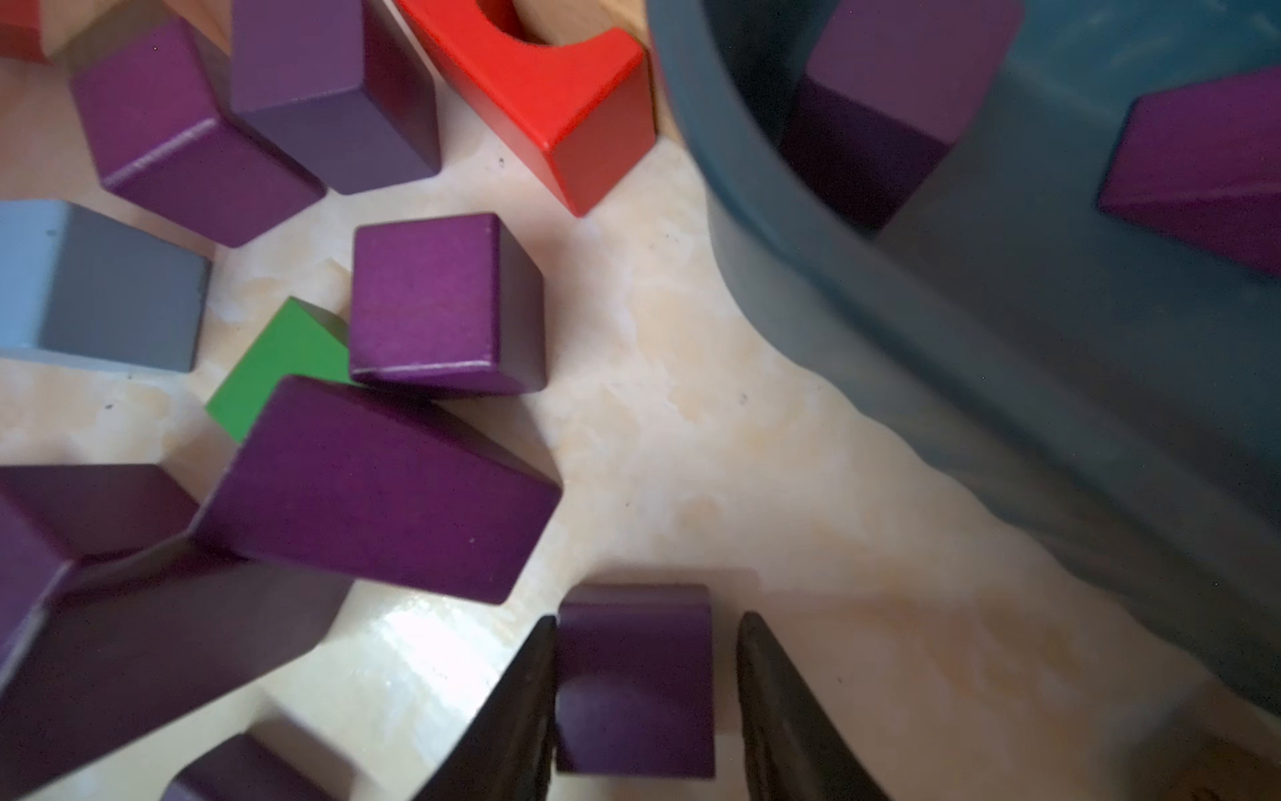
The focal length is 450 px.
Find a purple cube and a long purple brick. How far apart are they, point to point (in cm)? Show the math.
Purple cube: at (634, 641), depth ≈ 8.5 cm
Long purple brick: at (331, 90), depth ≈ 9.2 cm
Offset in the image plane ≈ 11.9 cm
Depth offset = 9.2 - 8.5 = 0.7 cm
Straight-line distance = √(offset in the image plane² + depth offset²) = √(11.9² + 0.7²) = 11.9 cm
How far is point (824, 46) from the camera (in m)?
0.08
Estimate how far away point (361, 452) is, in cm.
7.8
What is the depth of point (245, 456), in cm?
7.0
